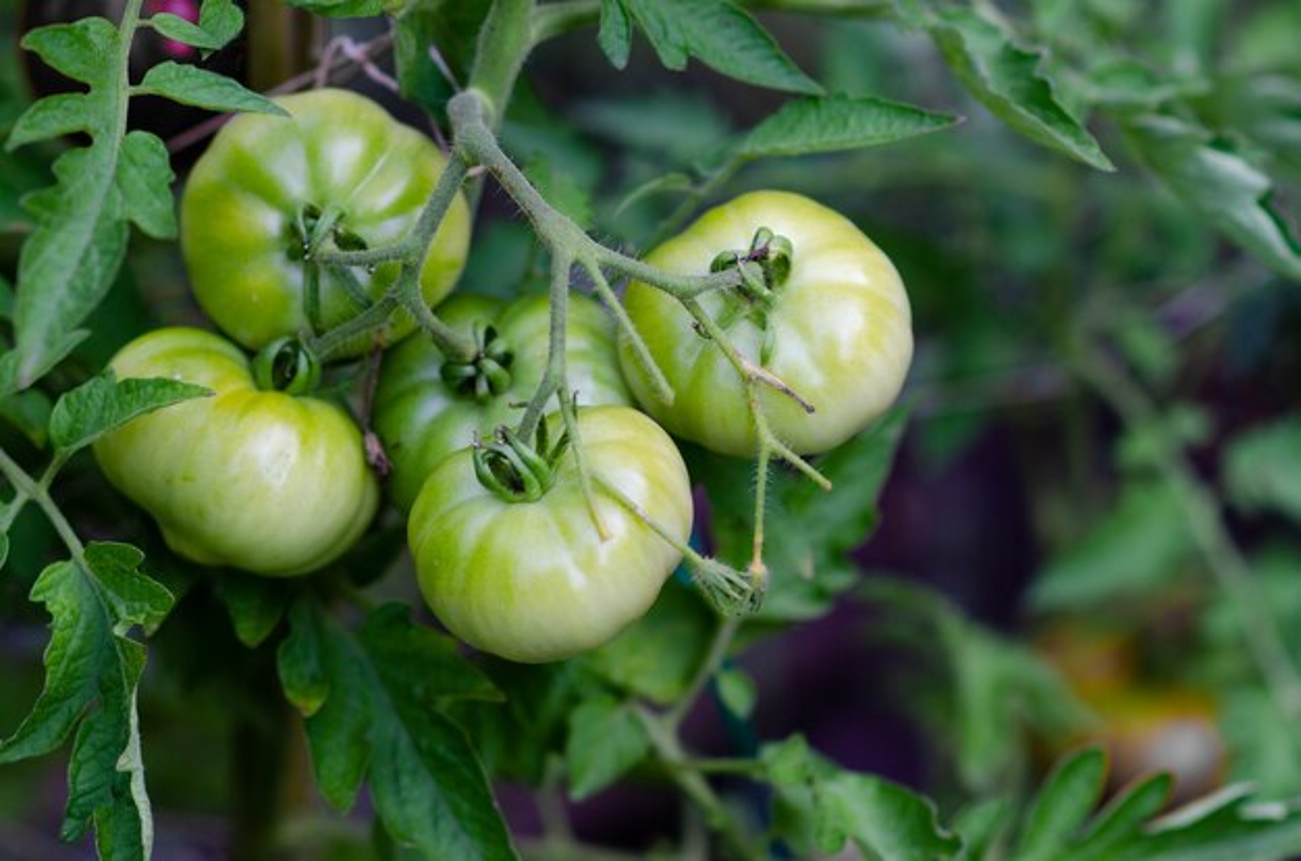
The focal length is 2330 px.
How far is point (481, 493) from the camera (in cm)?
54.5
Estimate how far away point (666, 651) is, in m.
0.713
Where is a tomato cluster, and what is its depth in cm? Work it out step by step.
Position in the image: (458, 414)
Endpoints: (115, 364), (894, 396)
Span in pixels = sqrt((894 - 115)^2 + (396 - 364)^2) = 780 px
Real span: about 18.8 cm
Depth = focal length * real span / span in pixels = 2330 * 18.8 / 780 = 56.2 cm
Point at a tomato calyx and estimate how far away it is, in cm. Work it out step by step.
Position in the image: (518, 464)
Endpoints: (474, 471), (562, 456)
Span in pixels = sqrt((562 - 474)^2 + (471 - 456)^2) = 89 px
Real span: about 2.0 cm
Depth = focal length * real span / span in pixels = 2330 * 2.0 / 89 = 52.4 cm
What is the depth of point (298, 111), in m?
0.581
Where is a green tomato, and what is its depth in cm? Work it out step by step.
Position in the image: (782, 337)
Endpoints: (622, 360), (907, 304)
Span in pixels = sqrt((907 - 622)^2 + (360 - 304)^2) = 290 px
Real span: about 7.0 cm
Depth = focal length * real span / span in pixels = 2330 * 7.0 / 290 = 56.2 cm
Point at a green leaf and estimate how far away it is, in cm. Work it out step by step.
Position in the image: (71, 206)
Endpoints: (25, 385), (96, 19)
Span in pixels = sqrt((96 - 25)^2 + (385 - 19)^2) = 373 px
Real span: about 8.1 cm
Depth = focal length * real span / span in pixels = 2330 * 8.1 / 373 = 50.6 cm
